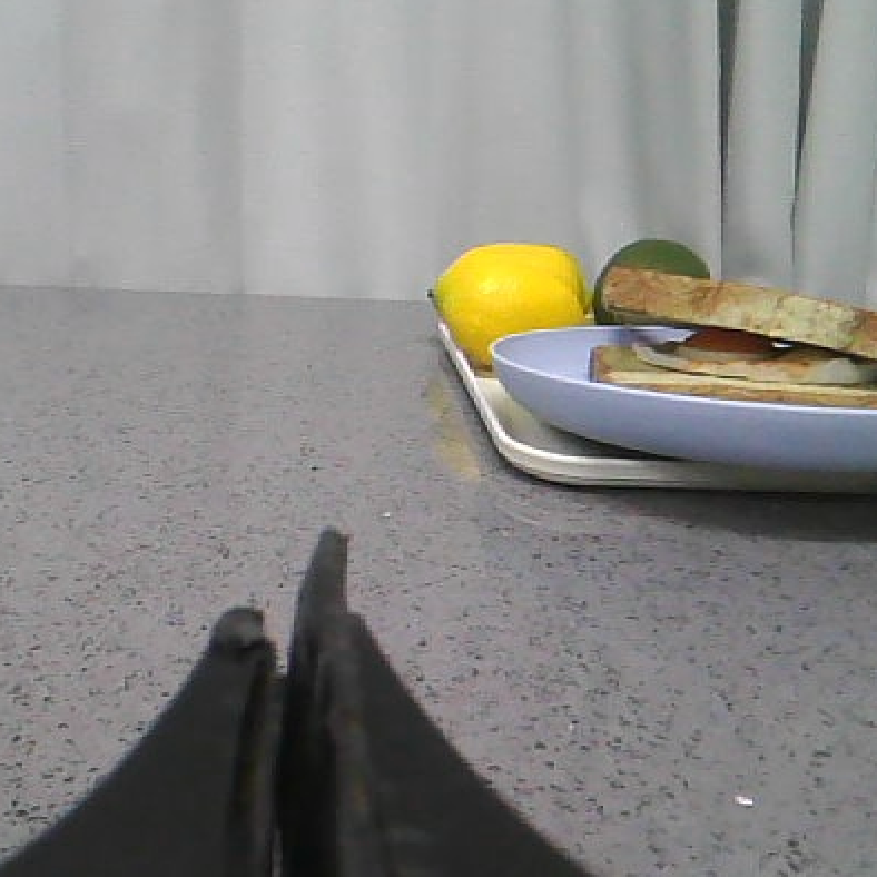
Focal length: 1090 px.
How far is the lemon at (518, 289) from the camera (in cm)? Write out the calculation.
Actual size ~ 8.6 cm
Edges: (446, 324), (577, 262)
Apparent size = sqrt((577 - 446)**2 + (324 - 262)**2) = 145 px
Distance = focal length * actual size / apparent size = 1090 * 8.6 / 145 = 64.6 cm
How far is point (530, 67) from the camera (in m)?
0.733
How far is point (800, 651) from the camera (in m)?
0.330
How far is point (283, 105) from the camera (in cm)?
73.4
